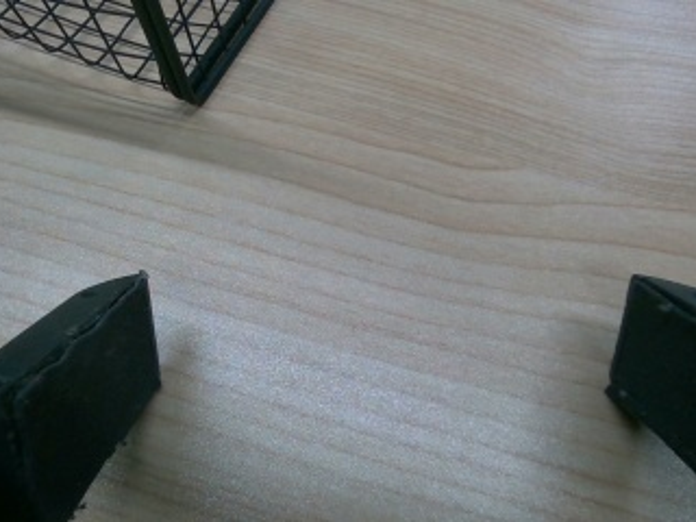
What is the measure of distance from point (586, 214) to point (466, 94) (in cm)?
4.6

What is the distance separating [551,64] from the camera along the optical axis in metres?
0.136

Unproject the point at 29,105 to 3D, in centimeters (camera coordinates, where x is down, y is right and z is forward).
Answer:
(-4.3, -8.9, 13.0)

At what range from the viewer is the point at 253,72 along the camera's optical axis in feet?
0.442

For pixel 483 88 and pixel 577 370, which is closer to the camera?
pixel 577 370

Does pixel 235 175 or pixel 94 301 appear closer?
pixel 94 301

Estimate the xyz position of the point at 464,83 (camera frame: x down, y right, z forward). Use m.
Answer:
(-0.050, 0.033, 0.133)

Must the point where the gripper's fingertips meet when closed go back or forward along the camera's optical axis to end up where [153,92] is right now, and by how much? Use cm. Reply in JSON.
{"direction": "forward", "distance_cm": 1.9}

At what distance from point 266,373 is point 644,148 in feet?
0.360

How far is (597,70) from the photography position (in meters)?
0.135

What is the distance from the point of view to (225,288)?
0.345 ft

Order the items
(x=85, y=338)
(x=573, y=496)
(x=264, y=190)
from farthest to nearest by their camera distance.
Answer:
(x=264, y=190), (x=573, y=496), (x=85, y=338)

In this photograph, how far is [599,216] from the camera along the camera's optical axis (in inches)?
4.45

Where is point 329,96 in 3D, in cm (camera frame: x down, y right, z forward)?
(-4.5, -0.5, 13.1)

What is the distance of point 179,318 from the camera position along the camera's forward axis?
102mm

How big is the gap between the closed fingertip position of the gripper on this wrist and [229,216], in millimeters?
40

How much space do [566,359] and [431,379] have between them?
0.028m

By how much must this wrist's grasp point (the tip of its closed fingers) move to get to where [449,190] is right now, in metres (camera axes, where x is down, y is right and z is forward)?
(-0.024, 0.017, 0.004)

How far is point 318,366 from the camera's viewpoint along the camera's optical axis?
0.319ft

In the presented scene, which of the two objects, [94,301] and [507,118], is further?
[507,118]

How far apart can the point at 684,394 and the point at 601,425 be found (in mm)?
24

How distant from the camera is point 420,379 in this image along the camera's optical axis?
0.096 meters

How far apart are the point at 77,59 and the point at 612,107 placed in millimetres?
153

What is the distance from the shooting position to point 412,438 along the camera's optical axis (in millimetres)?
91

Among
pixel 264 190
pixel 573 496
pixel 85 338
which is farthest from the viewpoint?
pixel 264 190

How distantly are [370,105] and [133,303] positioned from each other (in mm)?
83

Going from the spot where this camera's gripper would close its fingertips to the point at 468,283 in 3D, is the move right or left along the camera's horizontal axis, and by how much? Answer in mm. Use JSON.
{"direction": "right", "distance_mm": 19}
